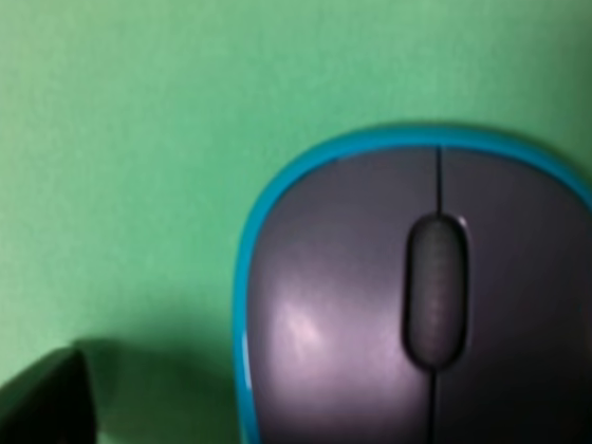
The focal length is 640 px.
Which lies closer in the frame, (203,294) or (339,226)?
(339,226)

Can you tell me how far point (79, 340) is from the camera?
12.7 centimetres

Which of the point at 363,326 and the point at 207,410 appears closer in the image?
the point at 363,326

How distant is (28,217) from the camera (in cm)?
11.8

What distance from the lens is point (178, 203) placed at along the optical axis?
11.6cm

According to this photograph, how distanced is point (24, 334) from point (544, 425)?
0.096 metres

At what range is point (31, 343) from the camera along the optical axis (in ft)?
0.420

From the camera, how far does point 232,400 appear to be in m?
0.131

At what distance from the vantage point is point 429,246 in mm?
90

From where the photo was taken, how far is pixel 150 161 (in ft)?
0.371

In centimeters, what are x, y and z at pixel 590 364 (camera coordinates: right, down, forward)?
(4.2, 2.0, 9.1)

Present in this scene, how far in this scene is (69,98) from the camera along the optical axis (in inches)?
4.33

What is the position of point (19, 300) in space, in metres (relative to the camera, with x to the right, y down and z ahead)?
(-0.053, 0.015, 0.125)

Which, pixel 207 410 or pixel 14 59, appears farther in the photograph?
pixel 207 410

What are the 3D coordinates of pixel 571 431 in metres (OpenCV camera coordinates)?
(0.040, 0.031, 0.093)

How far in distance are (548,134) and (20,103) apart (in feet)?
0.292

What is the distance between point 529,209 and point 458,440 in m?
0.035

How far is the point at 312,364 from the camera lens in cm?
9.3

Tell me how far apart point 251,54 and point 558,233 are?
0.055m

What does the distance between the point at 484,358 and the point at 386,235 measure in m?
0.022
